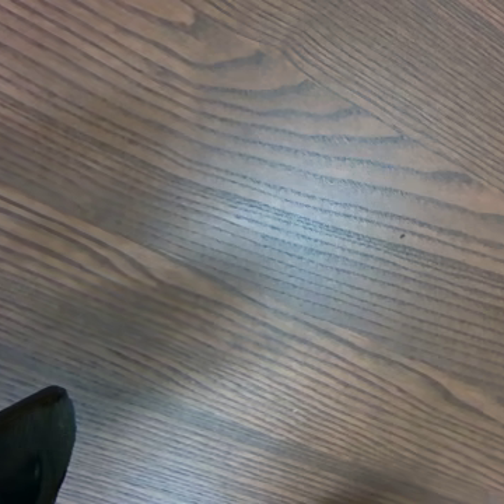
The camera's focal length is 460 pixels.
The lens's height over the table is ten inches.
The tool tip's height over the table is six inches.
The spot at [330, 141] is zero inches above the table.
